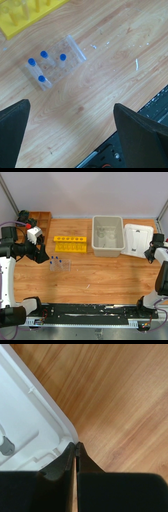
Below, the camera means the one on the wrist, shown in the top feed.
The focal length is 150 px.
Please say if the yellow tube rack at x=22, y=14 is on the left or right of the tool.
From the hand's current position, the yellow tube rack at x=22, y=14 is to the left.

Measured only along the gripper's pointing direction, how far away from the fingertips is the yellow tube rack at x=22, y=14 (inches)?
In the gripper's forward direction, the gap from the tips to the yellow tube rack at x=22, y=14 measures 11.3 in.

